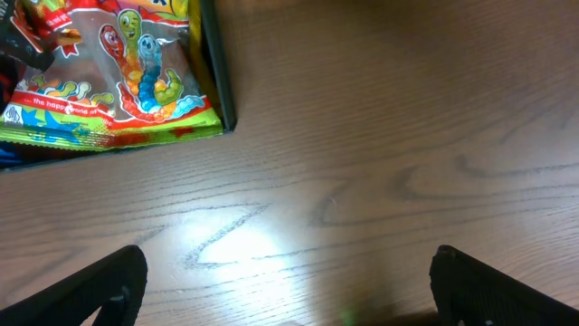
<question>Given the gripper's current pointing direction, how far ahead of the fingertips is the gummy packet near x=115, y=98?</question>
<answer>0.116 m</answer>
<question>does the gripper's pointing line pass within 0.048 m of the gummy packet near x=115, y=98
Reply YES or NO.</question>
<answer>NO</answer>
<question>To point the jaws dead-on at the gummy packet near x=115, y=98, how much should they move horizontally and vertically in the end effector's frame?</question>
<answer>0.112 m left / 0.030 m up</answer>
